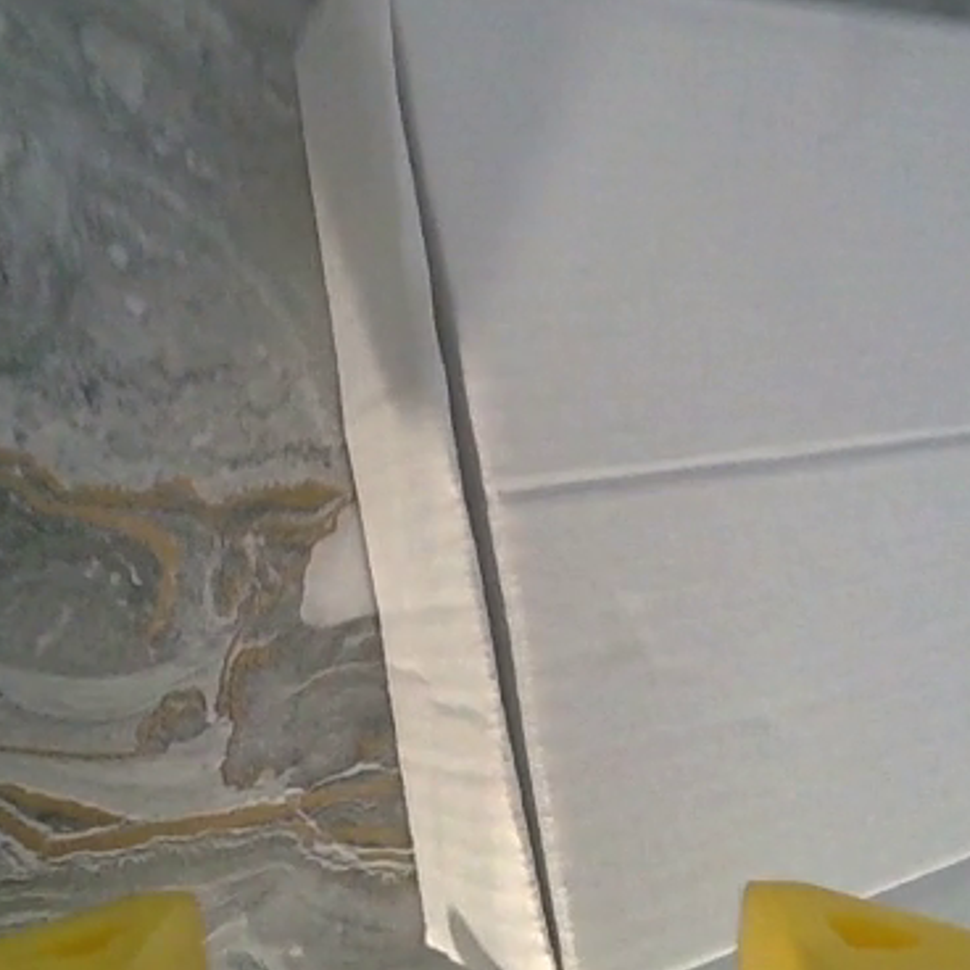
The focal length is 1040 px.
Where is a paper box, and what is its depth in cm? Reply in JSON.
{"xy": [810, 362], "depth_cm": 15.3}
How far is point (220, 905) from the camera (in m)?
0.133
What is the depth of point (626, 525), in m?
0.132
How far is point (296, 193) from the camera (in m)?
0.148
